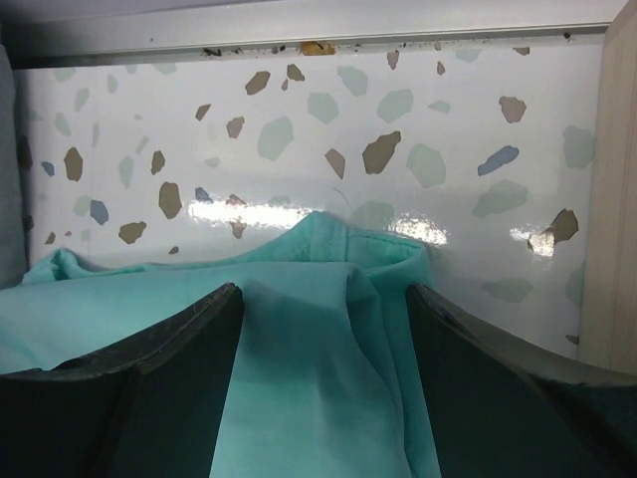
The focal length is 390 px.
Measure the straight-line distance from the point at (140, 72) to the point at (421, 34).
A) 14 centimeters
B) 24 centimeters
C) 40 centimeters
A)
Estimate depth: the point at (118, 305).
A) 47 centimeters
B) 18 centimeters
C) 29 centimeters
B)
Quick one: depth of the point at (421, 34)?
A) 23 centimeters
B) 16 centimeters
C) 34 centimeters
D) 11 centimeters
B)
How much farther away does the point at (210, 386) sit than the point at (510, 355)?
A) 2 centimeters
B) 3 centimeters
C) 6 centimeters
B)
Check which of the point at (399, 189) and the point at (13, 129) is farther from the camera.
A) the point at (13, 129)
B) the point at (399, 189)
A)
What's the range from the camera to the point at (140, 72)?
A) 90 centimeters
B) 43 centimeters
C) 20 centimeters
C)
